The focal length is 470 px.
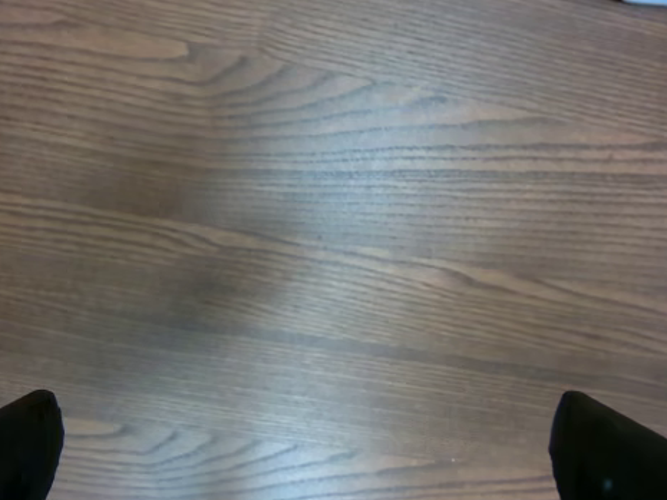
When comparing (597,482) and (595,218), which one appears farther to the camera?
(595,218)

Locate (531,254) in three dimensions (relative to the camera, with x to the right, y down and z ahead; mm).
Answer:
(154, 3, 375)

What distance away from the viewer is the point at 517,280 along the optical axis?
0.376m

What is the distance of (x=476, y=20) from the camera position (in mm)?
342

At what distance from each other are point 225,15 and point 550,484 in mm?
456

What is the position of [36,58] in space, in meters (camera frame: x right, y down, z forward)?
(-0.201, -0.130, 0.300)

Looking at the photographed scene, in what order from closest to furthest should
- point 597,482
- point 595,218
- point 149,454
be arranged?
point 597,482
point 149,454
point 595,218

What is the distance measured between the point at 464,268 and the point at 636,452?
0.980 ft

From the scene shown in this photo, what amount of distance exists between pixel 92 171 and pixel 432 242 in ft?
0.832

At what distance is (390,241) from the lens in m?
0.356

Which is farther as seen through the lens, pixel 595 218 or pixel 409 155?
pixel 595 218

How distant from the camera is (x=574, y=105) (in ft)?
1.190

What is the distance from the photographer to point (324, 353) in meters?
0.361

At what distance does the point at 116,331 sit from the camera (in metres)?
0.334

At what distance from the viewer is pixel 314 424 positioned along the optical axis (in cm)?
36.9

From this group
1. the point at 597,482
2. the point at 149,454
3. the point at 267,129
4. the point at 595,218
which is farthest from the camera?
the point at 595,218

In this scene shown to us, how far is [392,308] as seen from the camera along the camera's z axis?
1.195 ft

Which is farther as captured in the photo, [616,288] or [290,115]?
[616,288]

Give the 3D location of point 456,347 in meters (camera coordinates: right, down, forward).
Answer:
(0.097, 0.078, 0.377)

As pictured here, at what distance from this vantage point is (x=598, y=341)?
395mm

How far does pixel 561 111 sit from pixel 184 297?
0.315 meters

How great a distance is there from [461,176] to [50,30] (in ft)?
1.003

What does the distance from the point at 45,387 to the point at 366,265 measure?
0.851 feet
